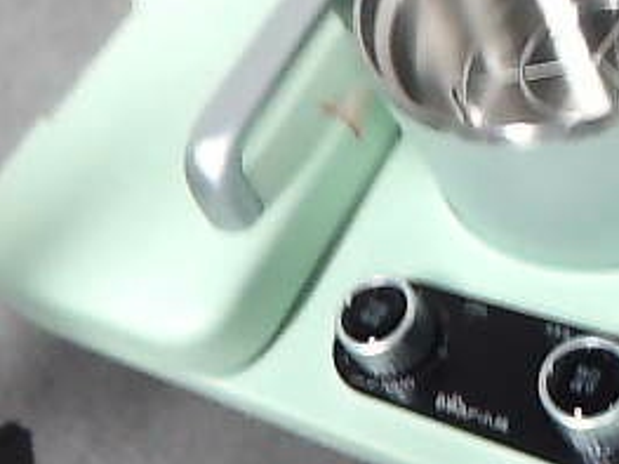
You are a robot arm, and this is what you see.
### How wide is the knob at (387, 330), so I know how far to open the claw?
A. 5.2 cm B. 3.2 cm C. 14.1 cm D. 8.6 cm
B

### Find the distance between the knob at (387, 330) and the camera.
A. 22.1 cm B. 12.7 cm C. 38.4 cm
C

